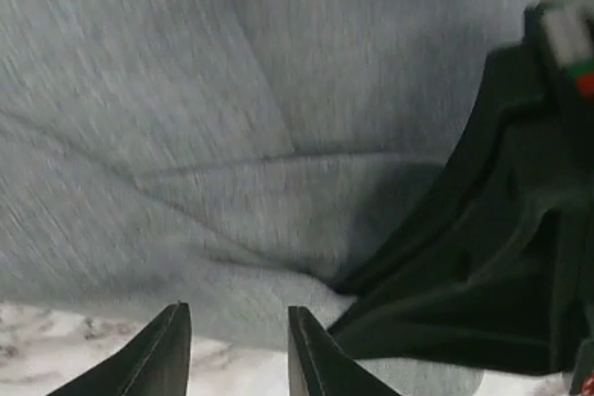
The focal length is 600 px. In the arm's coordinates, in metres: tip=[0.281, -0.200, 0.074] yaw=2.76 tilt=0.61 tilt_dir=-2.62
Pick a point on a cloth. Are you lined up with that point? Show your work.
Cloth: pixel (195, 83)
Spot straight below the gripper: (173, 234)
Error right in the image ~ 0.010 m
Error up in the image ~ 0.049 m
Image right, in the arm's axes = (cos(yaw), sin(yaw)) = (cos(2.76), sin(2.76)) = (-0.928, 0.372)
Image up, in the arm's axes = (-sin(yaw), cos(yaw)) = (-0.372, -0.928)
Move = error right * image right + error up * image up = 0.010 * (-0.928, 0.372) + 0.049 * (-0.372, -0.928) = (-0.028, -0.042) m
Goal = tip + move = (0.281, -0.200) + (-0.028, -0.042) = (0.253, -0.242) m
Length of the move = sqrt((-0.028)**2 + (-0.042)**2) = 0.050 m
Lined up (within 0.02 m)? 0.050 >= 0.02, so no
